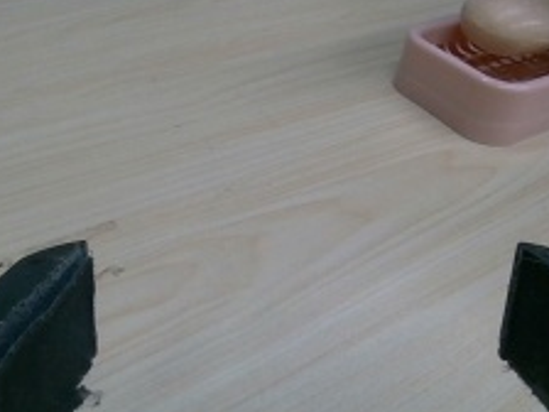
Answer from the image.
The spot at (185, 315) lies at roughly 19.8 cm from the camera.
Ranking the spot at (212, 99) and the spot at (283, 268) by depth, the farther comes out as the spot at (212, 99).
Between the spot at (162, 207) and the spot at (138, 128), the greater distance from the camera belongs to the spot at (138, 128).
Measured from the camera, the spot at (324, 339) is 19.5 cm away.
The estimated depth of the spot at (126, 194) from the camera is 24.6 cm.
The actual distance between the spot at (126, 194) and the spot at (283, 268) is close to 8.3 cm.
